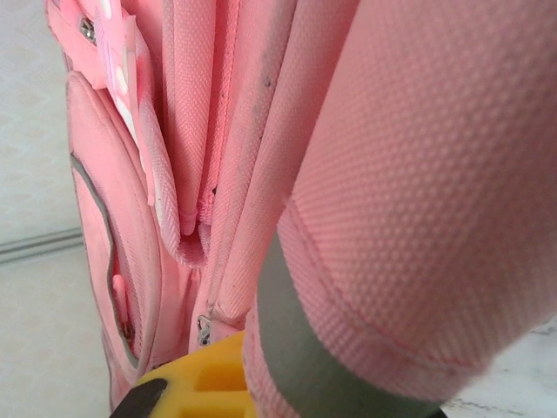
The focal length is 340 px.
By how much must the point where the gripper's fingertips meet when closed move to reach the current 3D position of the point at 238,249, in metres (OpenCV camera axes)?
(-0.013, -0.024, 0.012)

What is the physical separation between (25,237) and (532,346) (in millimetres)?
790

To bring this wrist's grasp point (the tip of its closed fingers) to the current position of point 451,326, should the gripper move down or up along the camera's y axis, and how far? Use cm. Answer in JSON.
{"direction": "up", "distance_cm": 1.8}

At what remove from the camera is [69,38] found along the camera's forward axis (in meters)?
0.208

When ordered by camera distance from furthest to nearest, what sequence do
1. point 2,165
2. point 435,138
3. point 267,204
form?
point 2,165
point 267,204
point 435,138

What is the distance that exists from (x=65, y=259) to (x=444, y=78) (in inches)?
32.57

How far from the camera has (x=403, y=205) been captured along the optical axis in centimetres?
4.9

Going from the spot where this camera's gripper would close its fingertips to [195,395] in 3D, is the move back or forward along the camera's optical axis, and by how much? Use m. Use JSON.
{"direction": "back", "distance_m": 0.034}

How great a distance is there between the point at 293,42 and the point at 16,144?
51.1 centimetres

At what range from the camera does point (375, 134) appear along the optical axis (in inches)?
2.02

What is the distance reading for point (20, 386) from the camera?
0.591 m

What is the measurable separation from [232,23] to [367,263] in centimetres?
8.4

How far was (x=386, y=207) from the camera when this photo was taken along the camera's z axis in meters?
0.050

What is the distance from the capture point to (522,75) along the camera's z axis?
0.041 metres

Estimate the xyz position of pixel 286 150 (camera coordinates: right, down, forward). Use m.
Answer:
(0.002, -0.016, 0.089)

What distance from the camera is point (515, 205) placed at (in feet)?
0.146

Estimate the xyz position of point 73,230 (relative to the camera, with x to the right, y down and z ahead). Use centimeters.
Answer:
(-42.5, 3.9, 70.7)

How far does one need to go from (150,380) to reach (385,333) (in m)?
0.043

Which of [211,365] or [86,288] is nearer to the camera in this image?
[211,365]

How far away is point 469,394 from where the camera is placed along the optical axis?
123 mm

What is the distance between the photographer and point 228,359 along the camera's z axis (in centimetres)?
7.2

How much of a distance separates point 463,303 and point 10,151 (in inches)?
22.28

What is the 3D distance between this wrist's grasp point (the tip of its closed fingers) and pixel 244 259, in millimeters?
27

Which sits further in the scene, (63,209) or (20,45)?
(63,209)

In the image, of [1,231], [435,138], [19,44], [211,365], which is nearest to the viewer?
[435,138]

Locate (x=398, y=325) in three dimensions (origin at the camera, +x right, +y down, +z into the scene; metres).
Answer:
(0.018, 0.017, 0.051)
